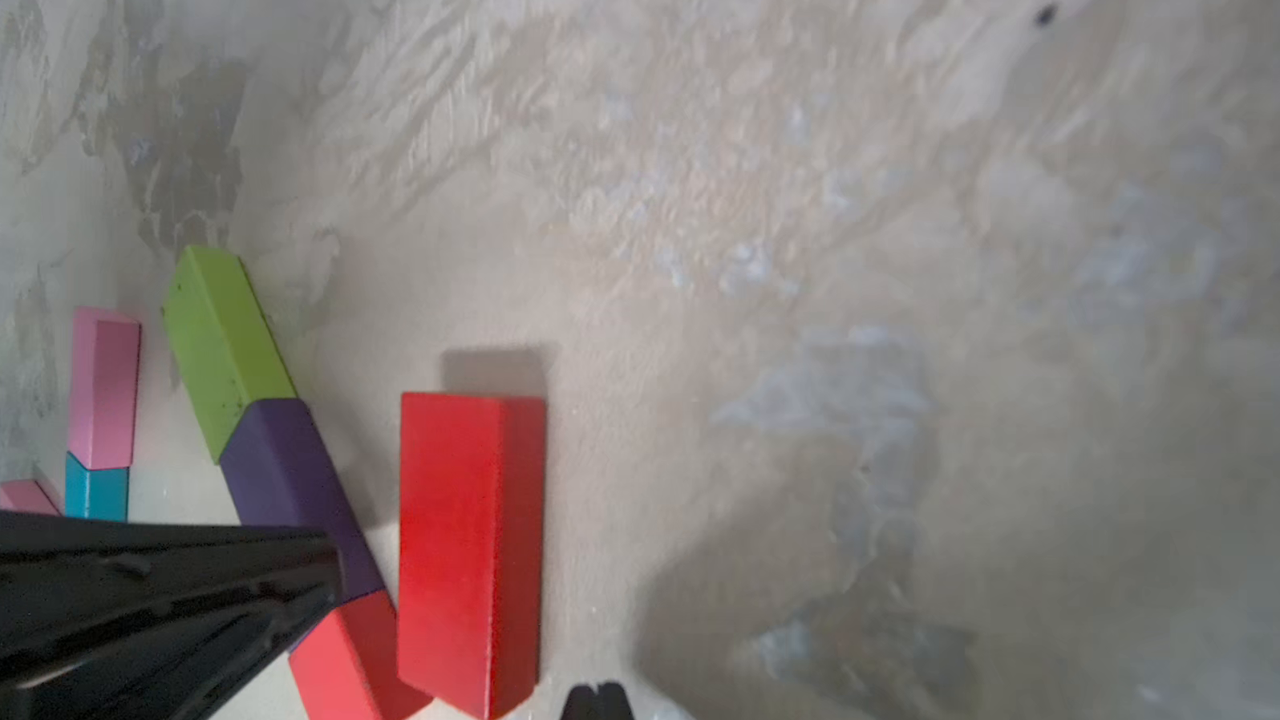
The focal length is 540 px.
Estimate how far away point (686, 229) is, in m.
0.097
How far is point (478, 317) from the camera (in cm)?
12.5
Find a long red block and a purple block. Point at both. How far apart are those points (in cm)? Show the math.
Long red block: at (474, 442), depth ≈ 10.7 cm
Purple block: at (277, 466), depth ≈ 14.6 cm
Difference across the image ≈ 6.3 cm
Depth difference = 14.6 - 10.7 = 3.9 cm
Straight-line distance = √(difference across the image² + depth difference²) = √(6.3² + 3.9²) = 7.4 cm
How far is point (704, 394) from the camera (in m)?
0.096
